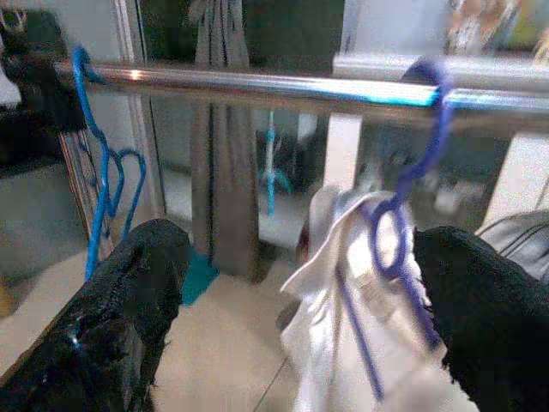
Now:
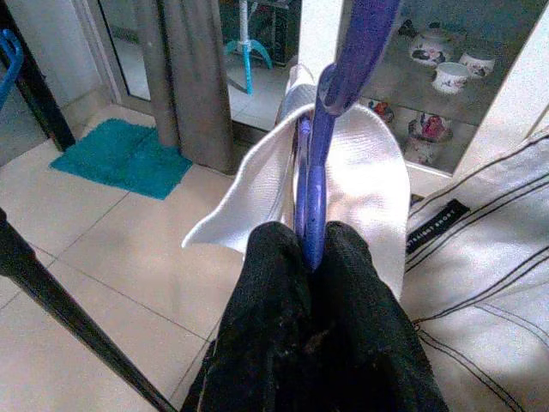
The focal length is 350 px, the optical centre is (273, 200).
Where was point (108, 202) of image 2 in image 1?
hidden
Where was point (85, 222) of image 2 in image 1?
hidden
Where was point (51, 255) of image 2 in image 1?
hidden
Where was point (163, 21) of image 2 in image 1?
[212, 155]
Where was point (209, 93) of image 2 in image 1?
[243, 212]
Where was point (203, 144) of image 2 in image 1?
[232, 256]
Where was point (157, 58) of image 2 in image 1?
[203, 182]
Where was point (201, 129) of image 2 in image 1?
[232, 242]
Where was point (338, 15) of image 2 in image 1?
[355, 153]
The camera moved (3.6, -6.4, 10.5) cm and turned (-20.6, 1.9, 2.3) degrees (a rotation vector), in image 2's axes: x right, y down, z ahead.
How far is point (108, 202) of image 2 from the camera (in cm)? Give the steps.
Match in image 1: hidden, so can't triangulate
Depth by eye ~ 115.4 cm
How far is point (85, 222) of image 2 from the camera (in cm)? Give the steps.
Match in image 1: hidden, so can't triangulate
Depth by eye ~ 110.0 cm
